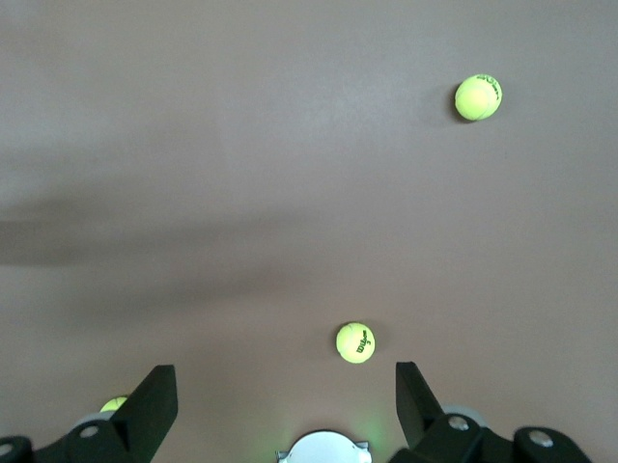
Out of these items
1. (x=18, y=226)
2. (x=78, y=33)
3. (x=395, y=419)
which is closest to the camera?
(x=78, y=33)

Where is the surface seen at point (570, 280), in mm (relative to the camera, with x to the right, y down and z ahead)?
(475, 87, 680)

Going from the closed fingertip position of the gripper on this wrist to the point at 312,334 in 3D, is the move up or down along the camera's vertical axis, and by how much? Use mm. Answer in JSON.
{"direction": "down", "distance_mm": 129}

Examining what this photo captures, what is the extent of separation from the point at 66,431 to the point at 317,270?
59.6 cm

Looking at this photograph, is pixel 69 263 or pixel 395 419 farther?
pixel 395 419

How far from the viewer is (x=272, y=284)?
673 millimetres

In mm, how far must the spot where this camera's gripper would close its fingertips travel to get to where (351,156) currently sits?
504

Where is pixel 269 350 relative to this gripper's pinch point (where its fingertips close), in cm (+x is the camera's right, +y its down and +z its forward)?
(-6.7, 16.2, 53.8)

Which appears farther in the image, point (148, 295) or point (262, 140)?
point (148, 295)

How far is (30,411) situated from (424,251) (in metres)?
0.813

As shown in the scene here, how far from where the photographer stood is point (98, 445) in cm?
9.8

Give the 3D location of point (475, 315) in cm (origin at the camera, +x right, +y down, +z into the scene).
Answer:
(30.6, 15.5, 69.3)

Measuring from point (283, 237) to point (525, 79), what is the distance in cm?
47.7

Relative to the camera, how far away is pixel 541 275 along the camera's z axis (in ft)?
2.221

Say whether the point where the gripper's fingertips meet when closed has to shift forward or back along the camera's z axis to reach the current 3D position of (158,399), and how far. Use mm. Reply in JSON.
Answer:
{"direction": "back", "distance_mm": 32}

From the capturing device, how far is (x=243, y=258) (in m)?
0.662

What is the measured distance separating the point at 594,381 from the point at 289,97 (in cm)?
79.1

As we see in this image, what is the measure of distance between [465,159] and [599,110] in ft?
0.756

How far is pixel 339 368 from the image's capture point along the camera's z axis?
2.339ft

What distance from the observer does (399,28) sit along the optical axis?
1.908 ft

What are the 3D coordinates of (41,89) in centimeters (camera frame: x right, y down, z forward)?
(-43.4, -23.1, 59.4)

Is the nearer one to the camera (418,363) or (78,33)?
(78,33)

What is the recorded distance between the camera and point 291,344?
2.295 ft

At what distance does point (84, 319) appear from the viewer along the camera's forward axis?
682 mm

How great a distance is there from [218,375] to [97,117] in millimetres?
505

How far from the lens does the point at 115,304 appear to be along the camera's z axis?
2.219ft

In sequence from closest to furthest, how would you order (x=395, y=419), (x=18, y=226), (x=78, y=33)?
(x=78, y=33) < (x=18, y=226) < (x=395, y=419)
